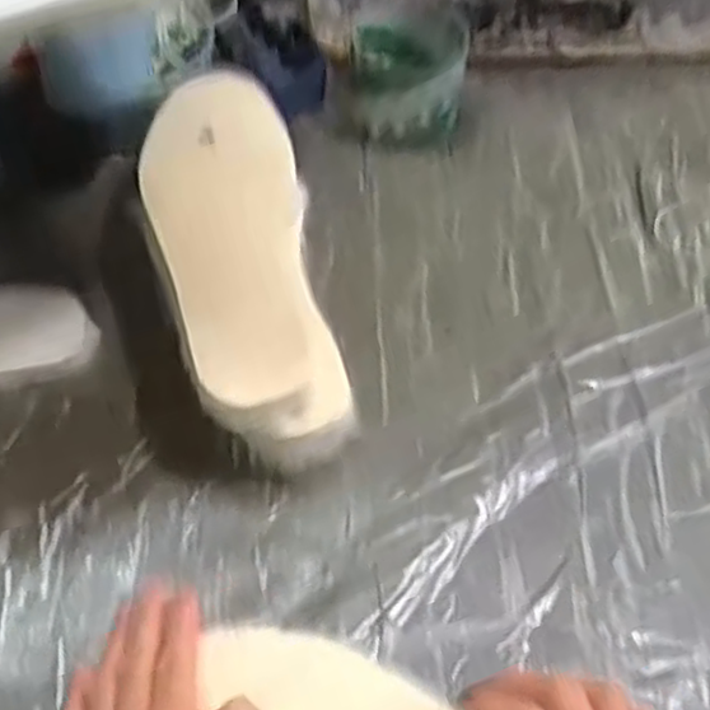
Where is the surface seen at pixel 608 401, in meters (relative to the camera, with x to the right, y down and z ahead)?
(0.146, 0.027, 0.540)

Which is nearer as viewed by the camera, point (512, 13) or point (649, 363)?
point (649, 363)

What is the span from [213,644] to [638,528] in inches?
9.13

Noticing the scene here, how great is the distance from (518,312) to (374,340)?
0.306 ft

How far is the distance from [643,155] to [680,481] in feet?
0.86

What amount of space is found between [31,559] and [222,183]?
0.24 m

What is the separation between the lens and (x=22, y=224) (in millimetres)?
602

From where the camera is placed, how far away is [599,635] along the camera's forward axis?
1.493ft

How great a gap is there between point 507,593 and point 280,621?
116 millimetres

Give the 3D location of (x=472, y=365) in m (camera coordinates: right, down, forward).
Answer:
(0.070, 0.007, 0.557)

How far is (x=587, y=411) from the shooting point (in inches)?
21.07

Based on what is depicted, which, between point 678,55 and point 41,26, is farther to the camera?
point 678,55

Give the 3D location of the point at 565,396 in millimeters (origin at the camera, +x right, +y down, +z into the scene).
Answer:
(121, 24, 540)

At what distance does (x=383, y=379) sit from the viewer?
0.55 m

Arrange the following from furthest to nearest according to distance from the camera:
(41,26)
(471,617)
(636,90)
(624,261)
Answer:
(636,90) > (624,261) > (471,617) > (41,26)

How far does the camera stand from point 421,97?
65.0 cm

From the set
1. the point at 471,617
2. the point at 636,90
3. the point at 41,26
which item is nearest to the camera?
the point at 41,26

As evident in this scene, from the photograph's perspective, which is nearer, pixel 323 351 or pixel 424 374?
pixel 323 351

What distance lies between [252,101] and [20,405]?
0.772 ft

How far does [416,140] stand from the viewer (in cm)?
66.0

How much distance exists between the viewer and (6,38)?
37.0 centimetres

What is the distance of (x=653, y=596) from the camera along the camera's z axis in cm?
47.2

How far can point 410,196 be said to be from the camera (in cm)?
63.7
